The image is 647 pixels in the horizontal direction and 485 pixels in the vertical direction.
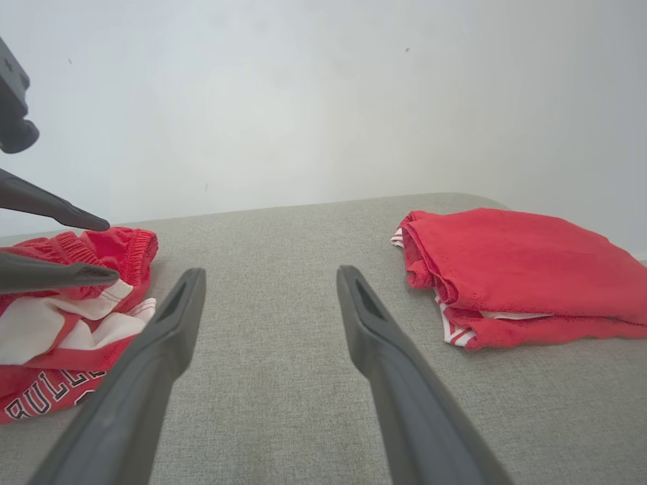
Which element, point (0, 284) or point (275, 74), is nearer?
point (0, 284)

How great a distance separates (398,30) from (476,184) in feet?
1.04

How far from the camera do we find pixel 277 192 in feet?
2.17

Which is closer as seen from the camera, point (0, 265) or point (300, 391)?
point (0, 265)

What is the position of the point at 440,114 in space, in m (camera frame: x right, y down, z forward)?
(0.208, -0.228, 0.637)

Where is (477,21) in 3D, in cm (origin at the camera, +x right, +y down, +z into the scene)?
(24.7, -35.6, 58.1)

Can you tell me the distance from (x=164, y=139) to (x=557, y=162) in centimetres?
75.2

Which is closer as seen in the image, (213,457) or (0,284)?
(0,284)

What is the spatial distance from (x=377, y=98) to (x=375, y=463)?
574 mm

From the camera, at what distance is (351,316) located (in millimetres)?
94

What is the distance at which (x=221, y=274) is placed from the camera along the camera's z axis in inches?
12.88

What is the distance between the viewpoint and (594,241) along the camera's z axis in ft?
1.07

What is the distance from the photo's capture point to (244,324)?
0.870 ft

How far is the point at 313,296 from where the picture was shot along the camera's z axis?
0.30 m

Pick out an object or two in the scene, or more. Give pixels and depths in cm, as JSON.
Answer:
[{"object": "crumpled red shorts", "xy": [20, 337], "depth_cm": 17.6}]

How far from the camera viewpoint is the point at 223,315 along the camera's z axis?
0.27 m

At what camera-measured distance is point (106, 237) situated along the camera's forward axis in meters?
0.28

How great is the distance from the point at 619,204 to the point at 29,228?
49.26 inches
